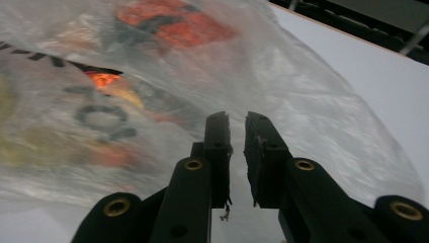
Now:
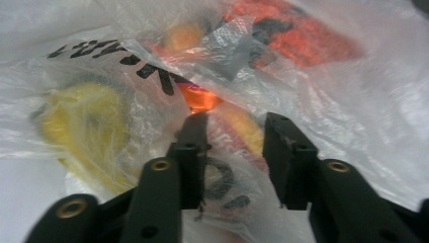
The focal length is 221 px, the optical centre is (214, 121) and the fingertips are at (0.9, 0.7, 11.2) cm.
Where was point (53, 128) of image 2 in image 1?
out of view
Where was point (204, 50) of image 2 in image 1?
[99, 41]
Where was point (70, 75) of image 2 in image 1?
out of view
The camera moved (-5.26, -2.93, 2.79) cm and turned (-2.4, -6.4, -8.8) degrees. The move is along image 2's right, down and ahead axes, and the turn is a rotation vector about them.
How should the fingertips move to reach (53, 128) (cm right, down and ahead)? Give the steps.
Same point in image 1: out of view, so can't triangulate
Depth by eye ≈ 13.0 cm
Right of the camera = (x − centre x) × depth ÷ focal length = (53 − 214) × 13.0 ÷ 221 = -9.5 cm
Down from the camera = (y − centre y) × depth ÷ focal length = (128 − 121) × 13.0 ÷ 221 = 0.4 cm
From the fingertips = (right, down, depth) − fingertips = (-9.5, 0.4, 13.0) − (0.9, 0.7, 11.2) = (-10.4, -0.3, 1.8) cm
Between the fingers? no
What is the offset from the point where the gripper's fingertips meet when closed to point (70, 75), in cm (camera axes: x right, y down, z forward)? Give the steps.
Same point in image 1: out of view, so can't triangulate
Depth by eye ≈ 14.6 cm
Right of the camera = (x − centre x) × depth ÷ focal length = (70 − 214) × 14.6 ÷ 221 = -9.5 cm
Down from the camera = (y − centre y) × depth ÷ focal length = (75 − 121) × 14.6 ÷ 221 = -3.0 cm
From the fingertips = (right, down, depth) − fingertips = (-9.5, -3.0, 14.6) − (0.9, 0.7, 11.2) = (-10.4, -3.7, 3.4) cm
Between the fingers? no
